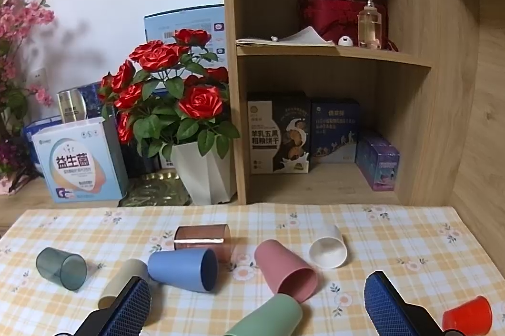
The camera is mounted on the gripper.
Query: To slide the pink cup at (284, 268) away from the blue cup at (192, 270), which way should I push it, left or right, from the camera's view?
(A) left
(B) right
Result: B
Query: If a robot mixed up left and right and fetched what it thought was the left one of the pink cup at (284, 268) and the blue cup at (192, 270) in this image, which would it bring, the pink cup at (284, 268) or the blue cup at (192, 270)?
(A) the blue cup
(B) the pink cup
Result: B
